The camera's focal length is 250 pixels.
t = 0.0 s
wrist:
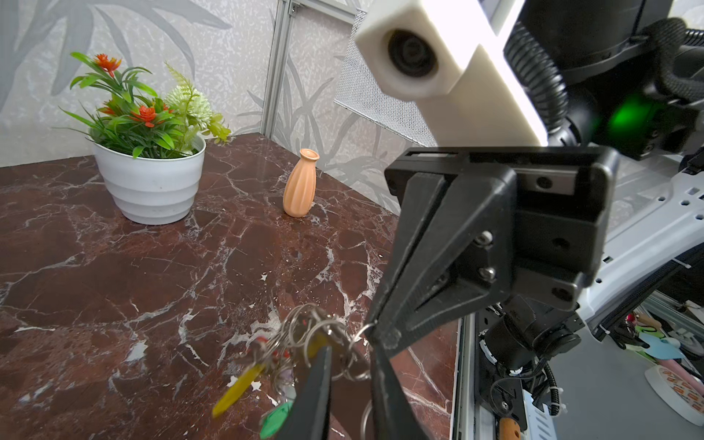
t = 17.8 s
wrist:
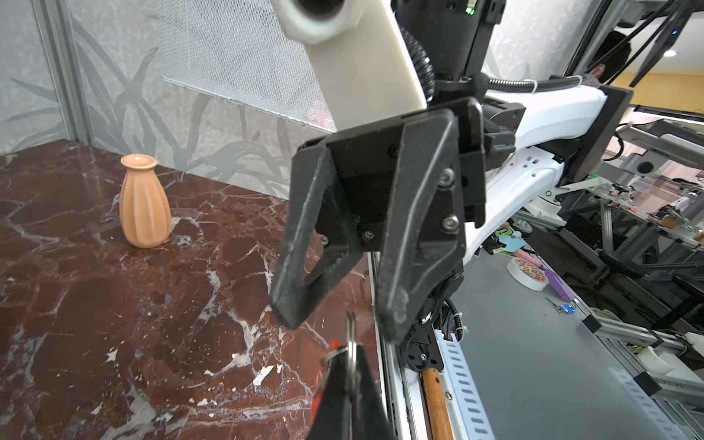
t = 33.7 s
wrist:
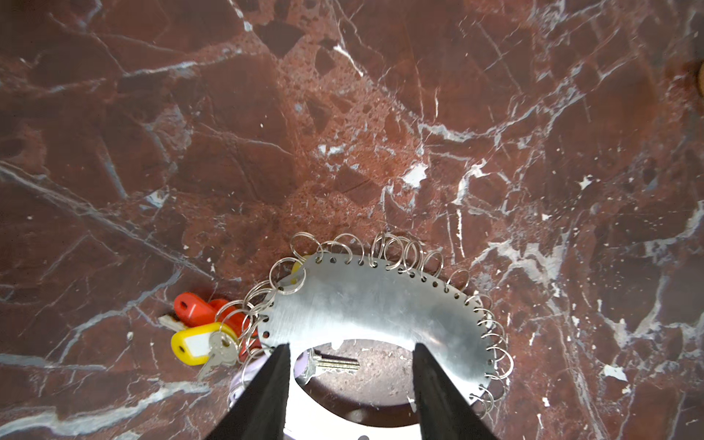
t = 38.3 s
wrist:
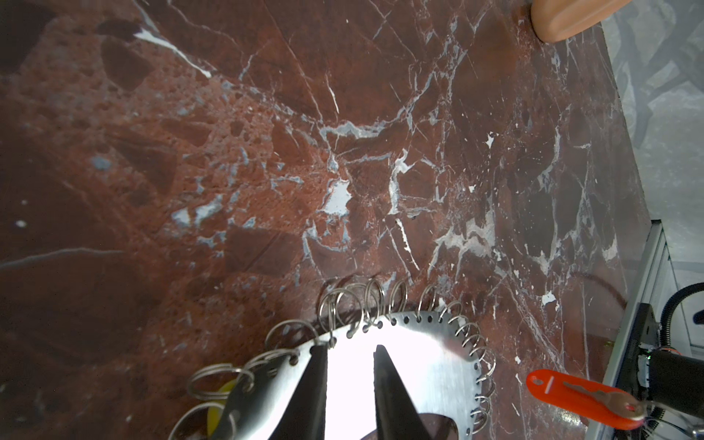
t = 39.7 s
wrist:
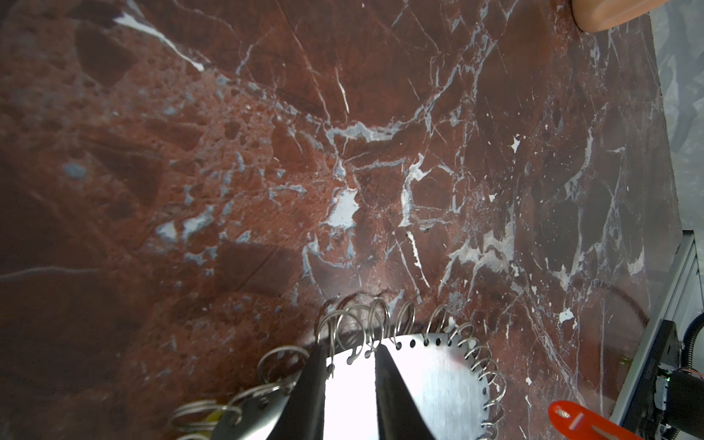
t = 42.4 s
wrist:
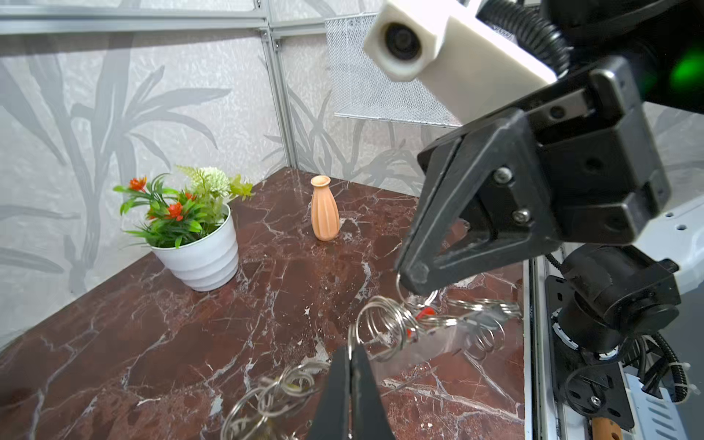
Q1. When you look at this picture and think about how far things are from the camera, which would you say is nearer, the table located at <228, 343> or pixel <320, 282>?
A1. The table located at <228, 343>.

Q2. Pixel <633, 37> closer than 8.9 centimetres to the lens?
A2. No.

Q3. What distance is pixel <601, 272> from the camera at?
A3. ~27.6 centimetres.

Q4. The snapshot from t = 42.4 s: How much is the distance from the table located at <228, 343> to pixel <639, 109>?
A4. ~45.8 centimetres.

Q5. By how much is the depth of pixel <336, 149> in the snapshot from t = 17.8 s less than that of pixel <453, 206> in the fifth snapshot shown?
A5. 3.1 centimetres.

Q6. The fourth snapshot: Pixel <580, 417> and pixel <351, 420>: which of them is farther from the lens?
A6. Pixel <580, 417>.

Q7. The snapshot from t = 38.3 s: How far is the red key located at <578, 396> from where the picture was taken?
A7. ~13.4 centimetres.

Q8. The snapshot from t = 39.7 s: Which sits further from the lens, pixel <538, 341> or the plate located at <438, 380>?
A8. Pixel <538, 341>.

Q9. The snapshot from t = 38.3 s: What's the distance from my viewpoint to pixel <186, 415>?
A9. ~9.5 centimetres.

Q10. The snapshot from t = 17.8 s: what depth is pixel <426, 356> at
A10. ~36.0 centimetres.

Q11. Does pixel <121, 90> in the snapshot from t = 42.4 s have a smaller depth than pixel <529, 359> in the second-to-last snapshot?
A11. No.

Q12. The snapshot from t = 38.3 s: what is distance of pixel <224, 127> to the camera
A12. ~10.9 centimetres.

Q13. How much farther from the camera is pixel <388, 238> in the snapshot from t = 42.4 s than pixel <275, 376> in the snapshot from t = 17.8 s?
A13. 24.2 centimetres.

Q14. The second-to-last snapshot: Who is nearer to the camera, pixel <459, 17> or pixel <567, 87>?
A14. Pixel <459, 17>.

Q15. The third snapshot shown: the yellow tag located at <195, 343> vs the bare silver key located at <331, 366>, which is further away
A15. The bare silver key.

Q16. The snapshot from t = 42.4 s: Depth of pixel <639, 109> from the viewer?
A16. ~9.4 centimetres.

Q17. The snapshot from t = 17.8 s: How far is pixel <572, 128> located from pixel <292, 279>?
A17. ~37.5 centimetres.

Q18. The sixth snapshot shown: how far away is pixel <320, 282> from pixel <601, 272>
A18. ~38.4 centimetres.

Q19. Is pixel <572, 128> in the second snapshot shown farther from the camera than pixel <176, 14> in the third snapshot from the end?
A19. Yes.

